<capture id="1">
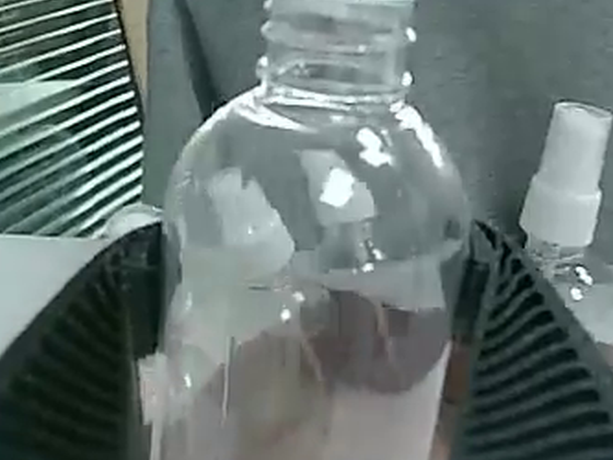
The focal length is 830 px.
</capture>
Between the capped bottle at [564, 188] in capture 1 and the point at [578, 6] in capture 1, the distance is 7.1 inches.
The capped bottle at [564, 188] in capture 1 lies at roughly 9.9 inches from the camera.
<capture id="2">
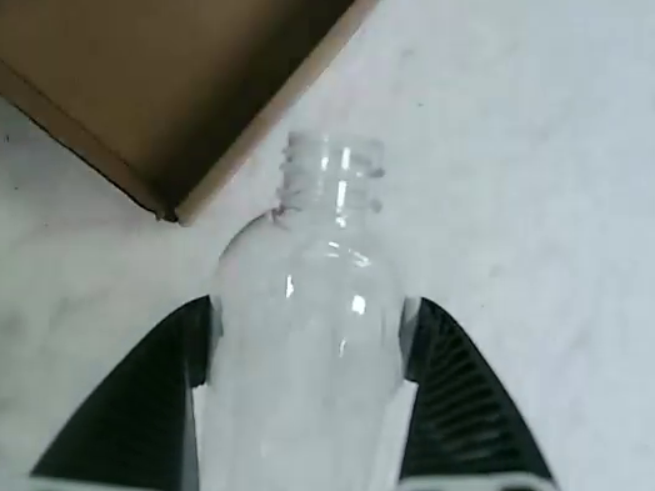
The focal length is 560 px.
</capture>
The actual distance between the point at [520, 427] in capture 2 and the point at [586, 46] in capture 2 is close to 8.2 inches.
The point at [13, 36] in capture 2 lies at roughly 8.1 inches from the camera.
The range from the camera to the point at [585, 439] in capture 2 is 9.6 inches.
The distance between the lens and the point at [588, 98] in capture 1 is 16.1 inches.
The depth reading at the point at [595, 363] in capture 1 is 4.0 inches.
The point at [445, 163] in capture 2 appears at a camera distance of 9.3 inches.
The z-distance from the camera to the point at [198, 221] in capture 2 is 8.7 inches.
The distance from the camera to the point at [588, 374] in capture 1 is 3.9 inches.
